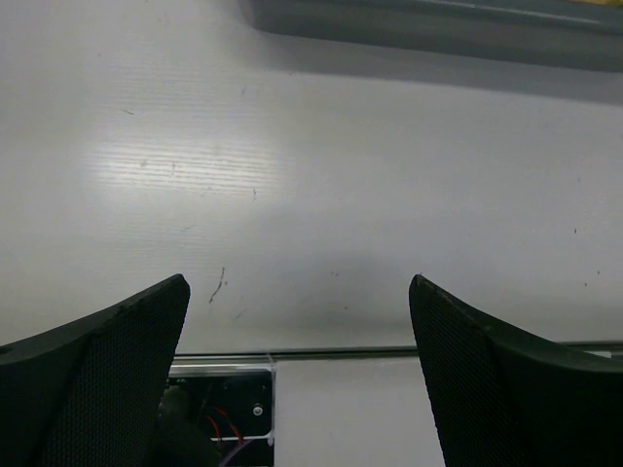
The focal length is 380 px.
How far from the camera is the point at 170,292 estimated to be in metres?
0.129

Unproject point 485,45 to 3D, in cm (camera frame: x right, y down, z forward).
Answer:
(18.1, -20.0, 39.5)

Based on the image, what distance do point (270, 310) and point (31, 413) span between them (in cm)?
34.6

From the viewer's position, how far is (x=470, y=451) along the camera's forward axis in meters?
0.090

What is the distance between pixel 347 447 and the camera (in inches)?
17.02

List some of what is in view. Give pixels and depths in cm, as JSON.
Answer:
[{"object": "white table", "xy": [320, 175], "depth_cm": 40.1}]

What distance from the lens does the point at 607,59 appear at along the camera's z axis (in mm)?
413

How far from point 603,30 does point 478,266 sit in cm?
24.2

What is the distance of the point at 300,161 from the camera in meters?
0.397

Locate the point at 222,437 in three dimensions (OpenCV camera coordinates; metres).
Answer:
(-0.097, 0.217, 0.411)

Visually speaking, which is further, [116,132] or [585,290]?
[585,290]

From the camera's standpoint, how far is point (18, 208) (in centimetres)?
36.8

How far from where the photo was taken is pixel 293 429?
42.1 centimetres

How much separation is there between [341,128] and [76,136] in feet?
0.859

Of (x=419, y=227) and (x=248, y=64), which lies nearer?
(x=248, y=64)

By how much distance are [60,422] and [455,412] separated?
9.1cm

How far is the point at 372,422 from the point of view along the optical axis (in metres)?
0.432

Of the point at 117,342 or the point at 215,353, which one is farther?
the point at 215,353
